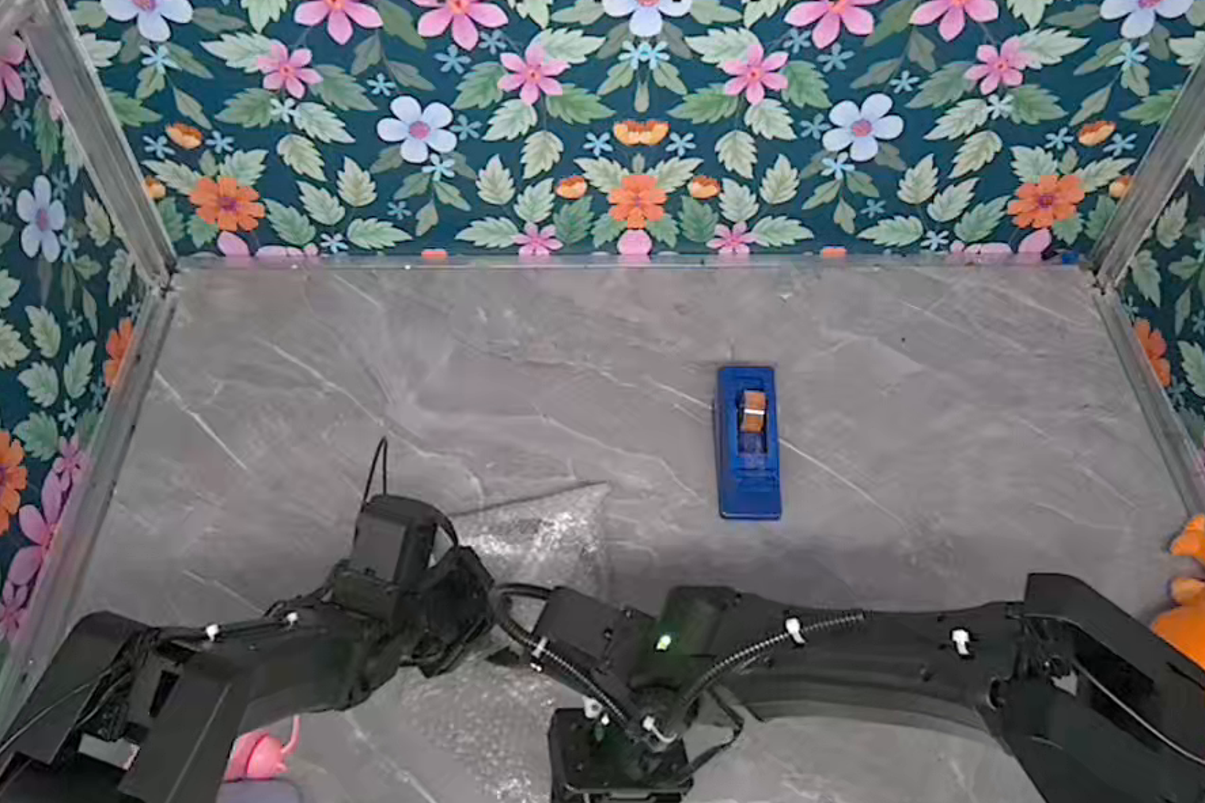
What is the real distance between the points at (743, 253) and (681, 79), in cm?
26.2
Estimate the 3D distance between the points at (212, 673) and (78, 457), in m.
0.723
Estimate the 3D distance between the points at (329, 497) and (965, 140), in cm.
80.7
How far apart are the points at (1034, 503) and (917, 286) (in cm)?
32.4
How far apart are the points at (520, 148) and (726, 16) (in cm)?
27.5
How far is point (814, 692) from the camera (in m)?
0.545
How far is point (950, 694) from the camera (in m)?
0.494
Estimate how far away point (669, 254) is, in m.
1.255
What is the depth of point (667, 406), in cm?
110.1
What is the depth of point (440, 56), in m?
1.046
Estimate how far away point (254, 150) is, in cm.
113.5
